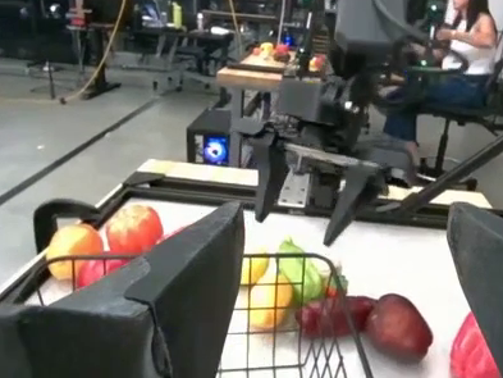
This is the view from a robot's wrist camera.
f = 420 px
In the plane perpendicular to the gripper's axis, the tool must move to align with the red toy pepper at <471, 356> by 16.1 centimetres right and 29.7 centimetres down.
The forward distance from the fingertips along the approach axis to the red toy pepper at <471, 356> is 23.9 centimetres.
